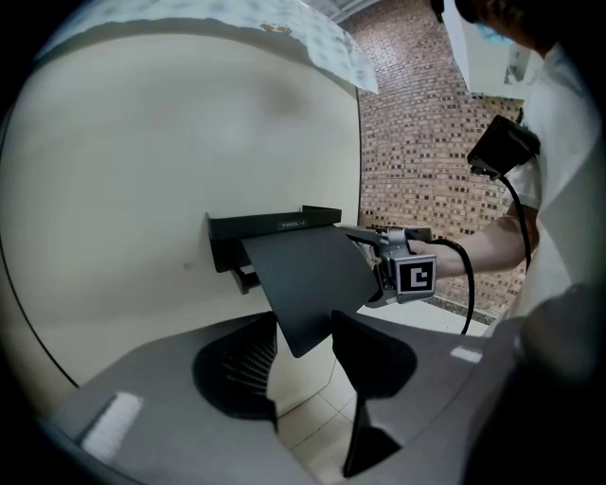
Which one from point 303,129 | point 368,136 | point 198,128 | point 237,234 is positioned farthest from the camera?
point 368,136

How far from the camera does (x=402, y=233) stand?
20.3 cm

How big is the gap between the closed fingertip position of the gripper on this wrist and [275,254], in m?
0.053

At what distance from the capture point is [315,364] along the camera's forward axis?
0.486 m

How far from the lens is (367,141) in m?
1.653

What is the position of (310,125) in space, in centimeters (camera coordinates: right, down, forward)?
(1.7, -24.4, 25.1)

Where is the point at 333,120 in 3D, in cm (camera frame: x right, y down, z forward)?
(7.8, -29.8, 28.6)

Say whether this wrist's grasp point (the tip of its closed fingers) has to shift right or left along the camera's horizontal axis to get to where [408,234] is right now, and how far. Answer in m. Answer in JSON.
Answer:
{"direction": "right", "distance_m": 0.176}

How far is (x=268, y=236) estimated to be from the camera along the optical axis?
12.6cm

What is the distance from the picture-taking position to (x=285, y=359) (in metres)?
0.358

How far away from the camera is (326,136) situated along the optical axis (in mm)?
283

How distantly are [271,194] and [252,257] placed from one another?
0.520 feet

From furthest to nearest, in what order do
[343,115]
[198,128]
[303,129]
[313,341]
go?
[343,115]
[303,129]
[198,128]
[313,341]

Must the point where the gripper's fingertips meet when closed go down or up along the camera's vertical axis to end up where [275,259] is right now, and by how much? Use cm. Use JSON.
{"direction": "up", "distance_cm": 3.9}

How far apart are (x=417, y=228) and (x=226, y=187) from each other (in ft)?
1.063

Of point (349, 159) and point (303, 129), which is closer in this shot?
point (303, 129)

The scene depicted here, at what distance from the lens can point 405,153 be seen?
1306mm

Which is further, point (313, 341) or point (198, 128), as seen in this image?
point (198, 128)

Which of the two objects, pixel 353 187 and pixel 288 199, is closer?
pixel 288 199

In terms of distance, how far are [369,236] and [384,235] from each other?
0.086ft

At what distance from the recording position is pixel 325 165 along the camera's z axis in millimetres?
298

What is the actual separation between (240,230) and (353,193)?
0.352 metres

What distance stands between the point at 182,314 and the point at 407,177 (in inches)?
79.72

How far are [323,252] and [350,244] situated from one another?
0.037 metres

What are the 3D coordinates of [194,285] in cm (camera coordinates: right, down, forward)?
(-17.0, 7.0, 18.9)

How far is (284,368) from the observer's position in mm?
367

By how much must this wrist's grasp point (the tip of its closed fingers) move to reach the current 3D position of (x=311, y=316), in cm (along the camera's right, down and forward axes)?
(0.0, 0.5, -0.7)
